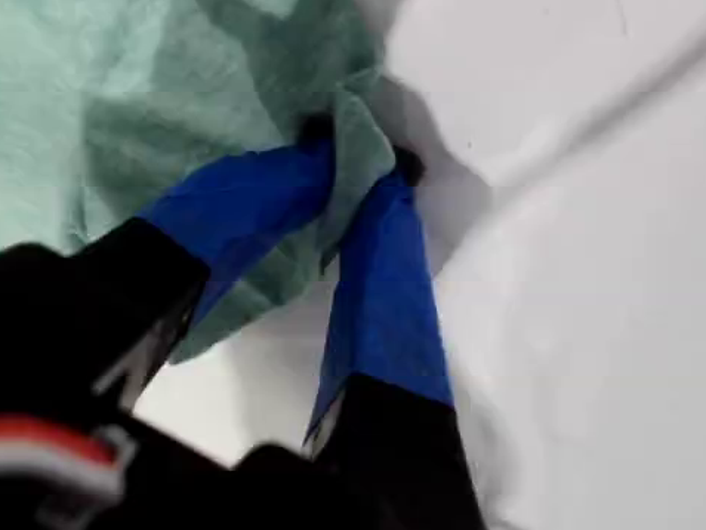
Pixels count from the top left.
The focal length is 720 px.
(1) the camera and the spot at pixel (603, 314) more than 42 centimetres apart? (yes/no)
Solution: no
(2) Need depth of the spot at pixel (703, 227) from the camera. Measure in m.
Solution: 0.157
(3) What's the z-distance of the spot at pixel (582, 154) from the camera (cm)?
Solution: 15.7
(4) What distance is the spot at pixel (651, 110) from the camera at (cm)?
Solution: 14.8
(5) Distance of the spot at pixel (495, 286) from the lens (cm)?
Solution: 18.0
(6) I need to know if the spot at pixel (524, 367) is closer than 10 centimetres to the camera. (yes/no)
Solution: no
